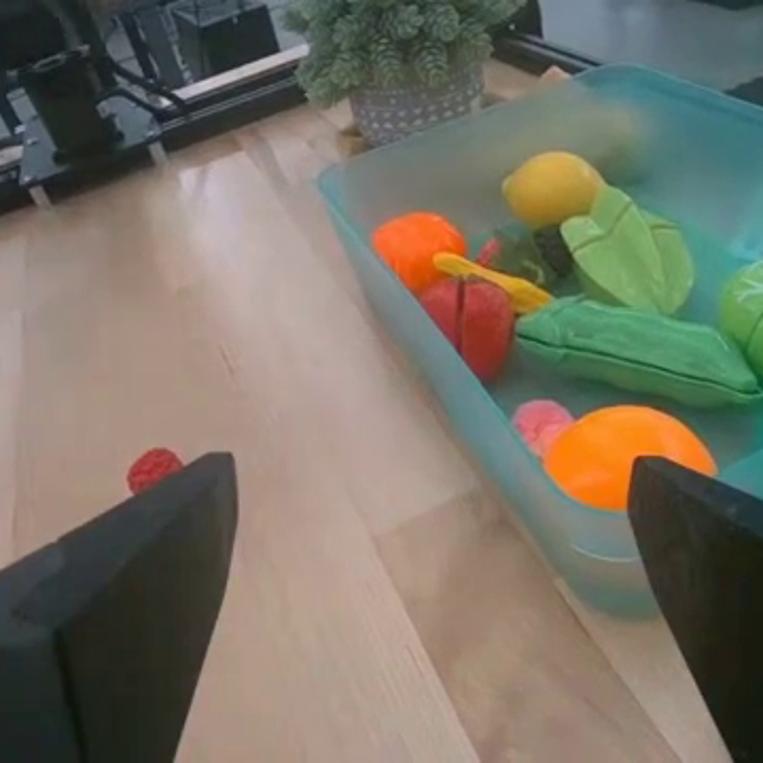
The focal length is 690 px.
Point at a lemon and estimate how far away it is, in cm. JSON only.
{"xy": [552, 187], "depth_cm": 35.6}
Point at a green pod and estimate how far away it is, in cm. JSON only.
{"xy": [630, 348], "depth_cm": 26.8}
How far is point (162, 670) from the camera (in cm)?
7.7
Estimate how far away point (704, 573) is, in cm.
8.7
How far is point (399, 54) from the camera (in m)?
0.416
